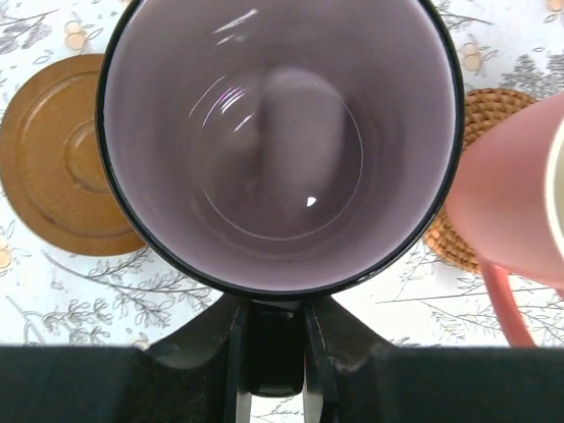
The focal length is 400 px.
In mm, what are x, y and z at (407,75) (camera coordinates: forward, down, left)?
(107, -36, -34)

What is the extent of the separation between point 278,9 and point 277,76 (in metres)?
0.026

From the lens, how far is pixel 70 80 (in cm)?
21.5

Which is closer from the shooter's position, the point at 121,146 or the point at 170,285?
the point at 121,146

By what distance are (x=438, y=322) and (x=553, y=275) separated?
10.4cm

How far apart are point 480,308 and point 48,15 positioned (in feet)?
0.981

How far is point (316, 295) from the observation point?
9.7 cm

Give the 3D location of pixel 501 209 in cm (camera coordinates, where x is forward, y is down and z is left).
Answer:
(14.7, -0.1, -8.3)

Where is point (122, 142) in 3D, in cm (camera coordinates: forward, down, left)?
(10.1, -1.7, 4.0)

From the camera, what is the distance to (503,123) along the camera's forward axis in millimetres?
167

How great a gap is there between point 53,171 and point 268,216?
0.463 feet

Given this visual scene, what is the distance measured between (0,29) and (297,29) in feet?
0.649

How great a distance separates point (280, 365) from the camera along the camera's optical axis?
0.376ft

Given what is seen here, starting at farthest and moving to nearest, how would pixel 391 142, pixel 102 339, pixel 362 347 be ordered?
pixel 102 339 > pixel 391 142 > pixel 362 347

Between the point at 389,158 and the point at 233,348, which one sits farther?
the point at 389,158

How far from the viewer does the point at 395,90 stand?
0.115 meters

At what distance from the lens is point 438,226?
0.733ft

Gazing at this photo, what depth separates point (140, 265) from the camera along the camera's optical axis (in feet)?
0.737

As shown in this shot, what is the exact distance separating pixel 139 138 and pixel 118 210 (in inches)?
4.76

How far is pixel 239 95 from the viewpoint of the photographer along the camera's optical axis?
14.0 cm

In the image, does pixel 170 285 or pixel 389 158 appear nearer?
pixel 389 158

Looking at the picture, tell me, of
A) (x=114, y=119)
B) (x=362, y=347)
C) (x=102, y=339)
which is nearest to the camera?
(x=362, y=347)

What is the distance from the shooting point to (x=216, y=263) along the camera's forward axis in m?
0.107
